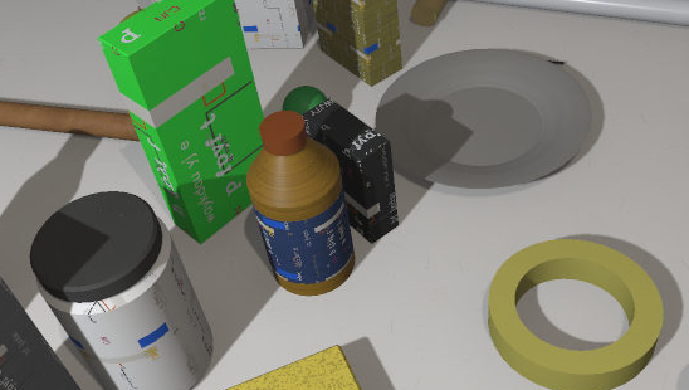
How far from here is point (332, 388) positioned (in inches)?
19.98

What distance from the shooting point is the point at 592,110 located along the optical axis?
698mm

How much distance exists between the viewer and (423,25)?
81.3 centimetres

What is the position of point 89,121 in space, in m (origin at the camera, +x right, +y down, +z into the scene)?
(-0.240, -0.070, 0.737)

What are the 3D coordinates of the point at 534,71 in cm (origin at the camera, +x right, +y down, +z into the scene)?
(16.9, -11.0, 72.2)

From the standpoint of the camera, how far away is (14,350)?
16.90 inches

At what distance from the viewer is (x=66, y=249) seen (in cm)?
46.8

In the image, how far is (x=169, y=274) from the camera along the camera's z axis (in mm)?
482

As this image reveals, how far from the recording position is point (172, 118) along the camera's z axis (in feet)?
1.835

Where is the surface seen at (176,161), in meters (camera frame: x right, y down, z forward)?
(-0.124, -0.025, 0.581)

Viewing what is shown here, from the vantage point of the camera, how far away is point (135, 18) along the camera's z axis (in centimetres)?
53.6

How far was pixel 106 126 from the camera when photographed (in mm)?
733
